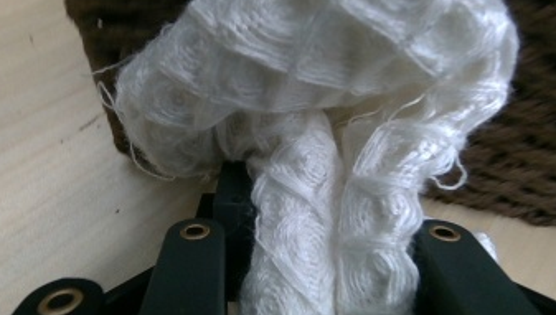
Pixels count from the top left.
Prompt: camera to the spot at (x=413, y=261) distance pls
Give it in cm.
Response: 7.1cm.

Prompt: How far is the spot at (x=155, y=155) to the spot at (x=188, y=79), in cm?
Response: The distance is about 2.6cm.

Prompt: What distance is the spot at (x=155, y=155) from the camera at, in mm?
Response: 81mm, roughly.

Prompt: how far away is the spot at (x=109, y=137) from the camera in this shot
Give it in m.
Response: Roughly 0.147m from the viewpoint.

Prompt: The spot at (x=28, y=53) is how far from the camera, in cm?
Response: Maybe 15.5cm.

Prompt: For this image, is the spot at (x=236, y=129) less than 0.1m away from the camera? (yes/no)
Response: Yes.

